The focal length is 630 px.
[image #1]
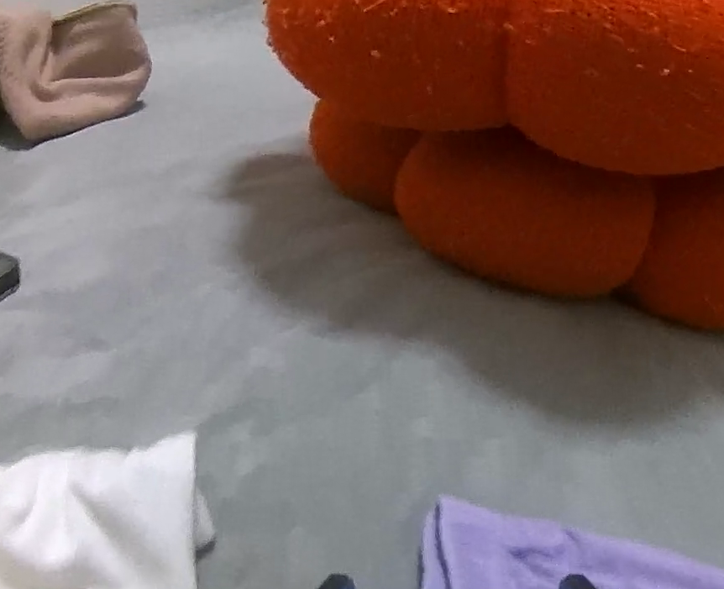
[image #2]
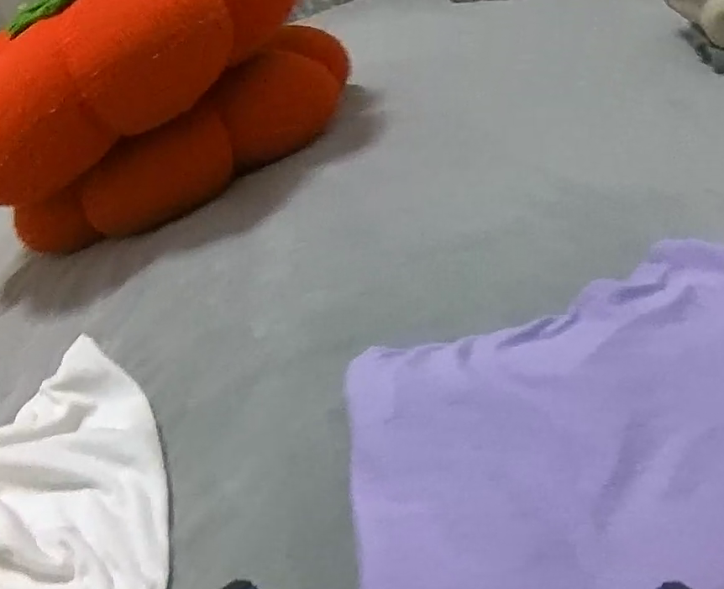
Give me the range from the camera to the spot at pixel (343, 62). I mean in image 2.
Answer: About 0.60 meters.
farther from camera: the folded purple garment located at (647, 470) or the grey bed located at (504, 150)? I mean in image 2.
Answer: It's the grey bed.
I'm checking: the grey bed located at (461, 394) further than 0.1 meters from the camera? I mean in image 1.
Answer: yep
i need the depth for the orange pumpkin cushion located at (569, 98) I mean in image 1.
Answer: 0.21 meters.
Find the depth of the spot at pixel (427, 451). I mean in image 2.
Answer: I'd say 0.19 meters.
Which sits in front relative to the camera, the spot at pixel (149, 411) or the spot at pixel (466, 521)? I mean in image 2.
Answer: That's the spot at pixel (466, 521).
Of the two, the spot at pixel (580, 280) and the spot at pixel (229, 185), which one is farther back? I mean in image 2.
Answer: The spot at pixel (229, 185) is the more distant one.
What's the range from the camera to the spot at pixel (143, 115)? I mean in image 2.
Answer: Approximately 0.41 meters.
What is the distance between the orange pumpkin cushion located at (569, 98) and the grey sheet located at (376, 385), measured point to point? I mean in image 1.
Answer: About 0.13 meters apart.
